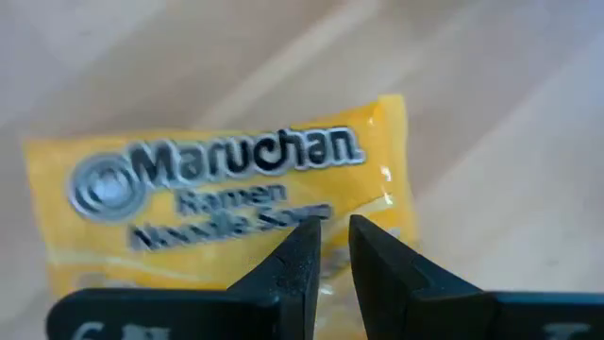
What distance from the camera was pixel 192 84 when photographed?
0.443 ft

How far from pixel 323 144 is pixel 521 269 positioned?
12.9 cm

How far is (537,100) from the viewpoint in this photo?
0.157 meters

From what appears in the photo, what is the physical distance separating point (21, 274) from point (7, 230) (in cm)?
1.9

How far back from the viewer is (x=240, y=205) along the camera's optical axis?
0.104m

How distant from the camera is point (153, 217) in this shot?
98 mm

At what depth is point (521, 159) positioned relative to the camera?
15.7cm

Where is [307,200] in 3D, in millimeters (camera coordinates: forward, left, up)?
(111, -1, -10)

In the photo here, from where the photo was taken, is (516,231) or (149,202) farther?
(516,231)

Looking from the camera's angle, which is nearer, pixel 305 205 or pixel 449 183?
pixel 305 205

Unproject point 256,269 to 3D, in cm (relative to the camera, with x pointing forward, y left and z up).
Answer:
(6.6, 1.1, -2.1)

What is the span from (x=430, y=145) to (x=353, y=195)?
6.0 centimetres

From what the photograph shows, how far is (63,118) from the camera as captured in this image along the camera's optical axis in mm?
128

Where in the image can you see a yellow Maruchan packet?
(236,204)

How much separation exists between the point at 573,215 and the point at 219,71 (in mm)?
195

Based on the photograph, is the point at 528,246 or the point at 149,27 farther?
the point at 528,246

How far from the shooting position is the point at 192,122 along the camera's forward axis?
0.135 meters

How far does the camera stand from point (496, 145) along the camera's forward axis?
0.155 meters
